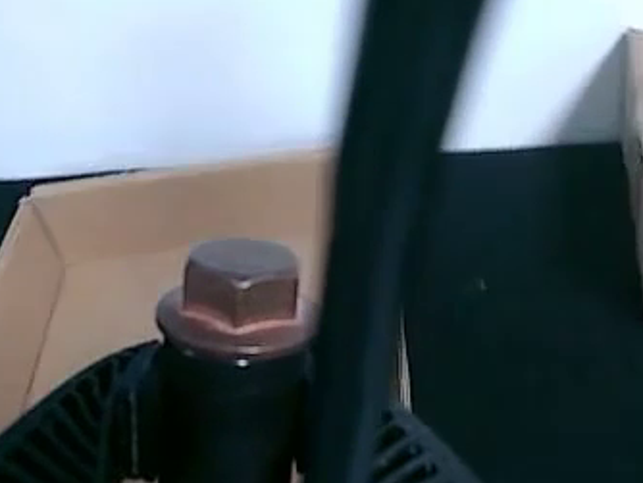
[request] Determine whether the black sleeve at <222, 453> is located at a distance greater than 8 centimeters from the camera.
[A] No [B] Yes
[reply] B
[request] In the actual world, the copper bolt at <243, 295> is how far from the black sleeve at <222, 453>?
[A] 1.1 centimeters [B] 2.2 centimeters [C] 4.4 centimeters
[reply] B
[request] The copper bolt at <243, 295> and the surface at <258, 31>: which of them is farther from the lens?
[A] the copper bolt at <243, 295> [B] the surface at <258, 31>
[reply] B
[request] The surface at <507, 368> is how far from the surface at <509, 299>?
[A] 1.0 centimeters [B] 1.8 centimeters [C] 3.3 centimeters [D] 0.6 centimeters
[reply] C
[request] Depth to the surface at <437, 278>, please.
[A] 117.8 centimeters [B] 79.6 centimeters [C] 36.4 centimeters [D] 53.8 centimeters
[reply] C
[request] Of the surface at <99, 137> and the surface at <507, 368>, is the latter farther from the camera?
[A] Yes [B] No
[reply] B
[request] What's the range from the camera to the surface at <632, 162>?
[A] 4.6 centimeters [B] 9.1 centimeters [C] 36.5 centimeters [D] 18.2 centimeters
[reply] C
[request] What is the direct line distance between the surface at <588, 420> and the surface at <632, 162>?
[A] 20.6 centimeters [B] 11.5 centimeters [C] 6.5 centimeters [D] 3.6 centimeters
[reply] B
